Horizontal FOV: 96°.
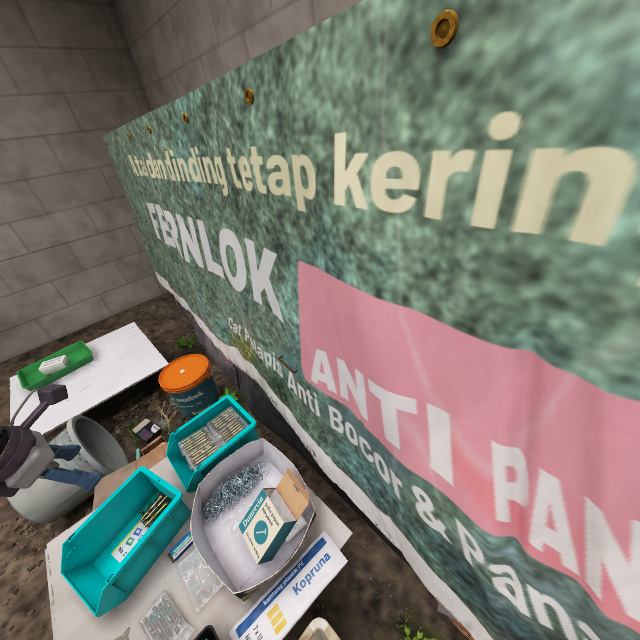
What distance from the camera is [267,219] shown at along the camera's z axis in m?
0.549

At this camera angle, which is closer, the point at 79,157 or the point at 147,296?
the point at 79,157

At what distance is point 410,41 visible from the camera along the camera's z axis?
0.247 m

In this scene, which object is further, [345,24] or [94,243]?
[94,243]

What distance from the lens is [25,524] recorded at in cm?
104.6

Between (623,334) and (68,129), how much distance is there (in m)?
2.674

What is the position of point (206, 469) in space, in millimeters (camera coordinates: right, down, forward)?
(-330, 435, 838)

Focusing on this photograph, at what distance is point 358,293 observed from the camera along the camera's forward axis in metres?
0.416

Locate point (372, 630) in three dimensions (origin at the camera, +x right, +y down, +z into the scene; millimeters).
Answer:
(132, 783, 726)

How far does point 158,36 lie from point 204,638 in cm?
249.3

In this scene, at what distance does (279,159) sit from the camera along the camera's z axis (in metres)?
0.458

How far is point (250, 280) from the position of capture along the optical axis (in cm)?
77.4

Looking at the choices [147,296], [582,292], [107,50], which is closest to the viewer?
[582,292]

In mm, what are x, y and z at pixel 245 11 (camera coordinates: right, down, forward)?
(-284, -1175, 1098)

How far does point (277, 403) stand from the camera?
1.000 meters

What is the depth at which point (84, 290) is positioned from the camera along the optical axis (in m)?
2.122

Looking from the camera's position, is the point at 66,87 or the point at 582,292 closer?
the point at 582,292

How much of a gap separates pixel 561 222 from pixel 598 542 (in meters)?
0.324

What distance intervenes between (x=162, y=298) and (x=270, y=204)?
231.9 centimetres

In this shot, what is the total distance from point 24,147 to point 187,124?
5.966ft

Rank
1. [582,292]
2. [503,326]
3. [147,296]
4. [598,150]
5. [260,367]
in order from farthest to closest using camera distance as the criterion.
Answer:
[147,296], [260,367], [503,326], [582,292], [598,150]

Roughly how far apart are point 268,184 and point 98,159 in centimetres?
217.5

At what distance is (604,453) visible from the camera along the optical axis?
248 millimetres
